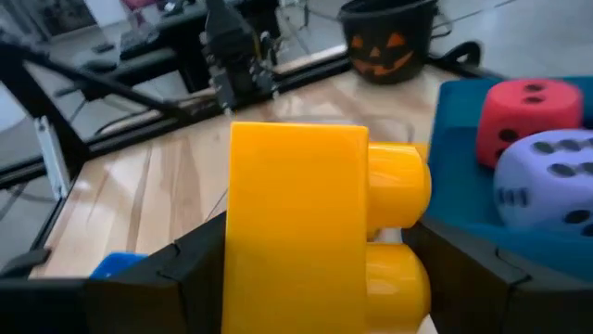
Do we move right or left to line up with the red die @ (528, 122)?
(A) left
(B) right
B
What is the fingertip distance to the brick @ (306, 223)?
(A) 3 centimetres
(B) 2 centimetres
A
